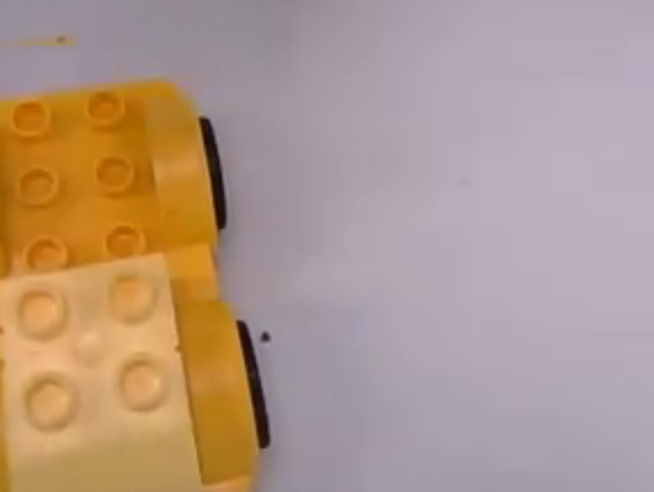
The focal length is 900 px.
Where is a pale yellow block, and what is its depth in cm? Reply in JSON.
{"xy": [94, 399], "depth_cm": 15.6}
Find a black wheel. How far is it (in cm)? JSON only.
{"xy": [206, 129], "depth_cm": 20.3}
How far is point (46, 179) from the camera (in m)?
0.19
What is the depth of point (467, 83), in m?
0.24
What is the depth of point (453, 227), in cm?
22.2
